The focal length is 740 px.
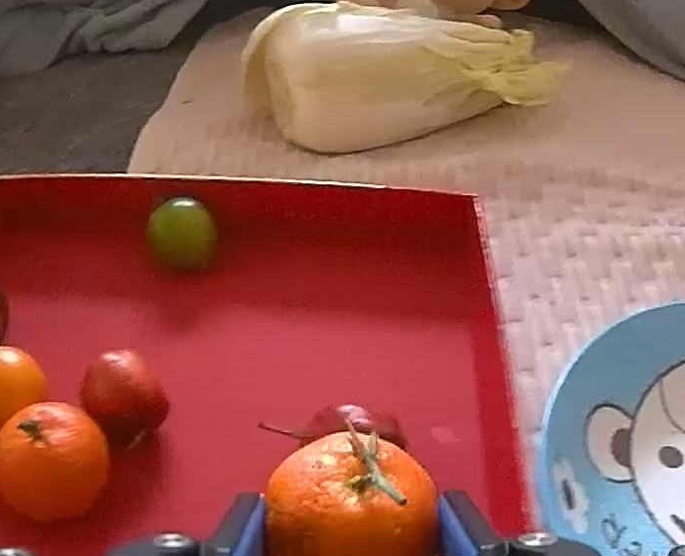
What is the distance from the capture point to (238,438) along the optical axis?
262 mm

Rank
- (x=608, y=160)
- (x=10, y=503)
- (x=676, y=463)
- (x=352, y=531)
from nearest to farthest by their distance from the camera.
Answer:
(x=352, y=531), (x=10, y=503), (x=676, y=463), (x=608, y=160)

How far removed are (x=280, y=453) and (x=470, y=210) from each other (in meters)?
0.142

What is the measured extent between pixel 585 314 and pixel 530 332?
0.031m

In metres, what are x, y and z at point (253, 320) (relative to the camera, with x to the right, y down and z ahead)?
(-0.037, 0.018, 0.308)

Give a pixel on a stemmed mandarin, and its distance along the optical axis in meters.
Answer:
(352, 519), 0.134 meters

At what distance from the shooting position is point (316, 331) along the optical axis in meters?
0.304

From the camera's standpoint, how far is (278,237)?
0.343m

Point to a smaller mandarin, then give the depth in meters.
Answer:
[50, 460], 0.215 meters

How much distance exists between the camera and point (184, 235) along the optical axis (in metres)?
0.318

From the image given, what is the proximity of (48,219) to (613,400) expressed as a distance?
27.0cm

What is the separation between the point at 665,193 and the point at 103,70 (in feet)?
1.269

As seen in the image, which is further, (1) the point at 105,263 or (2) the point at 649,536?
(1) the point at 105,263

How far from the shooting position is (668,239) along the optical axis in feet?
1.172

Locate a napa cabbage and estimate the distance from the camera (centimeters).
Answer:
[387, 73], 38.9 centimeters

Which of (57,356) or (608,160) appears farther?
(608,160)

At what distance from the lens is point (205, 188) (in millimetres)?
333

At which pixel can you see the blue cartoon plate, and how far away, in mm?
(575, 445), 252 mm

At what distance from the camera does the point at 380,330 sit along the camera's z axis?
305 millimetres

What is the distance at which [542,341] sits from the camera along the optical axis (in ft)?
1.010

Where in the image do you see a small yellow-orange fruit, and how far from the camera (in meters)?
(5,386), 0.243 meters

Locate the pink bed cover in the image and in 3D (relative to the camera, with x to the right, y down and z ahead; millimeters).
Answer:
(634,217), at (158, -35, 377)

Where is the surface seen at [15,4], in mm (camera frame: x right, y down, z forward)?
(-242, -208, 486)
